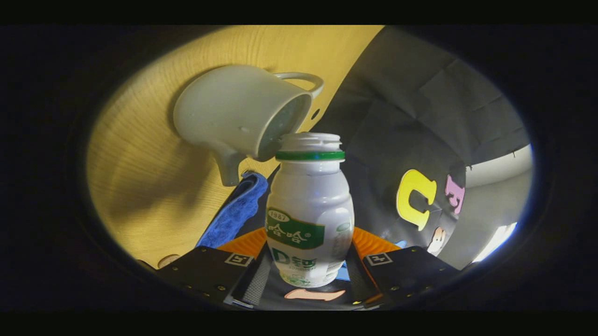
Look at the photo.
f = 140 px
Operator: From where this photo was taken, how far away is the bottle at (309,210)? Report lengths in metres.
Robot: Approximately 0.076 m.
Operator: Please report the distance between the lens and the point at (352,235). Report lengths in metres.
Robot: Close to 0.095 m.
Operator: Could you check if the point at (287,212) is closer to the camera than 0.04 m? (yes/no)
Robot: no
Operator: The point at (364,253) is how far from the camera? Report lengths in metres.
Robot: It's about 0.080 m away.
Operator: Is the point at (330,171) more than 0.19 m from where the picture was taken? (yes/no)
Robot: no
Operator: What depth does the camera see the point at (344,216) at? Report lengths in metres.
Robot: 0.082 m, roughly.
